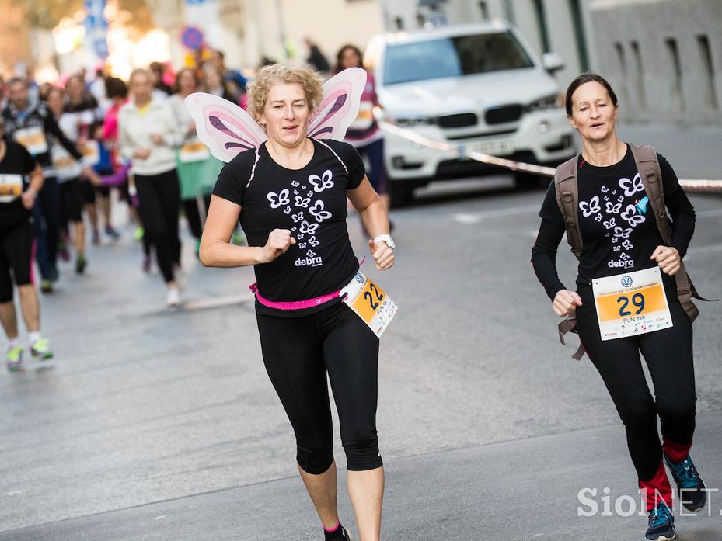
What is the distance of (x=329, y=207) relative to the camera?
26.7ft

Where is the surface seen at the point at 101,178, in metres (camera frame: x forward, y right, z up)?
(31.63, -3.59, 1.27)

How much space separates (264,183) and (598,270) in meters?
1.23

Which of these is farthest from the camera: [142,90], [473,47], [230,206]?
[473,47]

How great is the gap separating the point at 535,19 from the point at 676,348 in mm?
43818

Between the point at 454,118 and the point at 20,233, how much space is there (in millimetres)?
11762

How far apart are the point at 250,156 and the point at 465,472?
101 inches

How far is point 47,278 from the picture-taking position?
2443 cm

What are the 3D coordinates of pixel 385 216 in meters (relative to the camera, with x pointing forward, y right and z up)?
(8.70, 0.09, 0.21)

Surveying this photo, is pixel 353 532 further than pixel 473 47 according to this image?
No

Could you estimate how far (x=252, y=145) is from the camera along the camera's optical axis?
8.63 meters

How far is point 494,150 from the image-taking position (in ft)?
92.9

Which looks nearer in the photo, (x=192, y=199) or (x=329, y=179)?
(x=329, y=179)

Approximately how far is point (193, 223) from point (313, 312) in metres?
16.4

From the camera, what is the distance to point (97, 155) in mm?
31679

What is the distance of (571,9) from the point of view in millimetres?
47574

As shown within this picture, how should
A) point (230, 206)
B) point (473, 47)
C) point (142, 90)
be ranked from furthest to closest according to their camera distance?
point (473, 47) → point (142, 90) → point (230, 206)

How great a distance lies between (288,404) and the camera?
8287 mm

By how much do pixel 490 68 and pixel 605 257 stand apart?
21.8 metres

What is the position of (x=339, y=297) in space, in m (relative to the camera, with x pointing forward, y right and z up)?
(8.14, -0.08, -0.10)

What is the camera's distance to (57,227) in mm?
24829

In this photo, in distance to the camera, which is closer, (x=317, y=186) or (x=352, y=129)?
(x=317, y=186)

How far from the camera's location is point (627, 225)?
8038 mm
